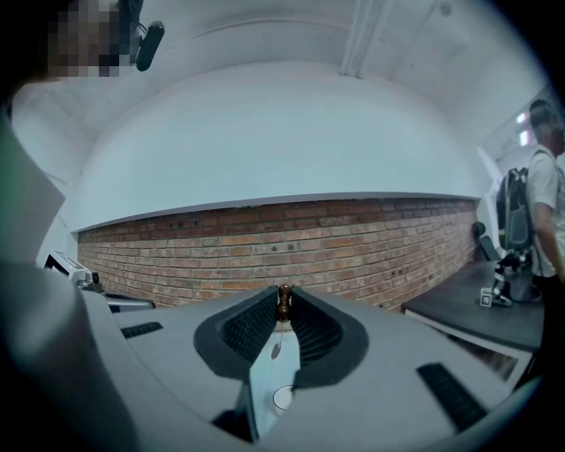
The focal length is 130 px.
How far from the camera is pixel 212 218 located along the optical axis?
2.272 feet

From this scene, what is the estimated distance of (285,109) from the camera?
2.227ft

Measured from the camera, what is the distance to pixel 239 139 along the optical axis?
2.071 feet

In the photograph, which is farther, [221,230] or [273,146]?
[221,230]

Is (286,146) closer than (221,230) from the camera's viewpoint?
Yes

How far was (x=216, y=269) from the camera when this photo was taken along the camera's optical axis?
64.0 centimetres

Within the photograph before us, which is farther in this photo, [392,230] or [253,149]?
[392,230]

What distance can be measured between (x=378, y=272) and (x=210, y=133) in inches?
49.49

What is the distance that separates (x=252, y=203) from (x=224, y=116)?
62.2 cm

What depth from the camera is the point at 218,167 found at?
0.60 m

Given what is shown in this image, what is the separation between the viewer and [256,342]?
0.223 ft

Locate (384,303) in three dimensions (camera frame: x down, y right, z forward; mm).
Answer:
(463, 587, 592)

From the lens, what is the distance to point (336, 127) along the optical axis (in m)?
0.65

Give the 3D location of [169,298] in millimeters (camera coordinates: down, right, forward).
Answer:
(460, -696, 598)

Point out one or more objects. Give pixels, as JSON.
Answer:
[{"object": "handle", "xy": [284, 303]}]

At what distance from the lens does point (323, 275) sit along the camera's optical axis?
0.63 meters

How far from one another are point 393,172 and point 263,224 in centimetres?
78.7

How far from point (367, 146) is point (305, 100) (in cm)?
51.9
